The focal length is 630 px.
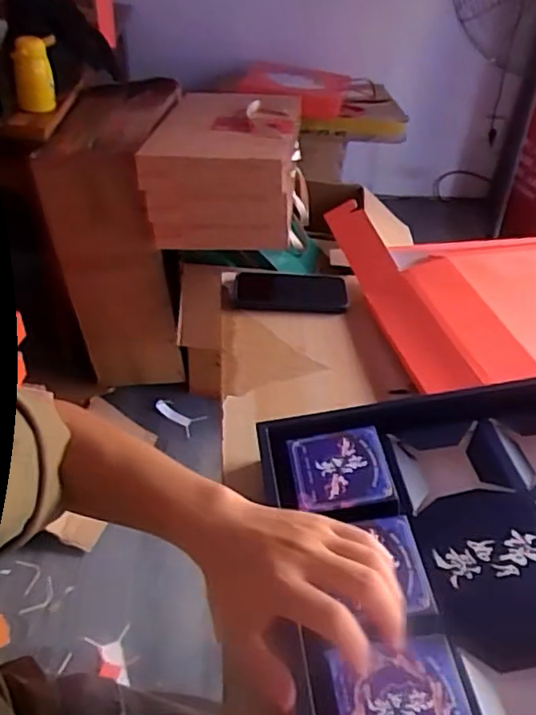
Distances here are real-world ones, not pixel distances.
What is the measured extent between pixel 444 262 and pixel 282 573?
22.68 inches

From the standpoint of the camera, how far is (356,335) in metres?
0.833

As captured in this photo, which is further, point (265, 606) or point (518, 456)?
point (518, 456)

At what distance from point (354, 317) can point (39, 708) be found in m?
0.559

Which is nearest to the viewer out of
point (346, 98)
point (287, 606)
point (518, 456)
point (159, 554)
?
point (287, 606)

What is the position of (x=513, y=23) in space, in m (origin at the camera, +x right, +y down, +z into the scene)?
(0.620, -0.845, 1.575)

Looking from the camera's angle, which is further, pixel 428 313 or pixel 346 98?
pixel 346 98

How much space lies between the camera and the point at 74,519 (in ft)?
4.483

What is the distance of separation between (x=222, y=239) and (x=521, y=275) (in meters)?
0.697

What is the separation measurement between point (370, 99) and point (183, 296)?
1.150m

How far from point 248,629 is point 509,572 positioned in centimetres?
21.8

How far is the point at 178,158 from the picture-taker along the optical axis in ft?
4.063

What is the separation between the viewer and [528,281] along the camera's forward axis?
0.837 metres

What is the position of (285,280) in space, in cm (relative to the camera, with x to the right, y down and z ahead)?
(2.4, -10.8, 87.6)

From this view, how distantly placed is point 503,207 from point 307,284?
6.545ft

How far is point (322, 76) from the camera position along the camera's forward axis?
2097mm

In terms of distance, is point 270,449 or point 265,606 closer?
point 265,606

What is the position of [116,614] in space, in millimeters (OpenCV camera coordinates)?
(-305, 518, 1277)

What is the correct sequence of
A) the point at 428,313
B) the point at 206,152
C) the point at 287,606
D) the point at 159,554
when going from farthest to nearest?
the point at 159,554, the point at 206,152, the point at 428,313, the point at 287,606

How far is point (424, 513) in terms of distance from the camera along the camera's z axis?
541mm

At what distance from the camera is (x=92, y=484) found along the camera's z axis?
540mm

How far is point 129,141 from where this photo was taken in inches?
52.71

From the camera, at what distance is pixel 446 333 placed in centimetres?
78.9
